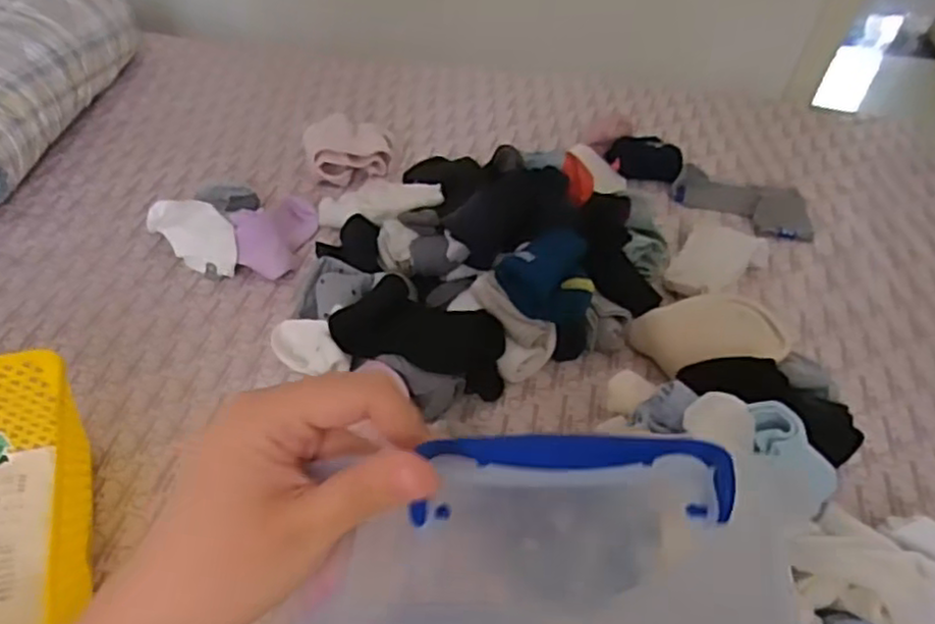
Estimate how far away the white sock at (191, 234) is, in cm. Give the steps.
Opposite edges: (156, 201), (234, 275)
Actual span: about 12.5 cm
Apparent span = sqrt((234 - 156)^2 + (275 - 201)^2) = 108 px
Focal length: about 690 px
Depth = focal length * actual span / apparent span = 690 * 12.5 / 108 = 79.9 cm
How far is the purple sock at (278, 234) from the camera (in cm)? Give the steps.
Opposite edges: (229, 220), (318, 220)
Actual span: about 10.4 cm
Apparent span = 318 - 229 = 89 px
Depth = focal length * actual span / apparent span = 690 * 10.4 / 89 = 80.6 cm
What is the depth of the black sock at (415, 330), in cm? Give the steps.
Opposite edges: (326, 320), (504, 381)
Actual span: about 18.2 cm
Apparent span = sqrt((504 - 326)^2 + (381 - 320)^2) = 188 px
Depth = focal length * actual span / apparent span = 690 * 18.2 / 188 = 66.8 cm
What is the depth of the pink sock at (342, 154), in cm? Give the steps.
Opposite edges: (303, 148), (394, 149)
Actual span: about 12.2 cm
Apparent span = sqrt((394 - 303)^2 + (149 - 148)^2) = 91 px
Depth = focal length * actual span / apparent span = 690 * 12.2 / 91 = 92.5 cm
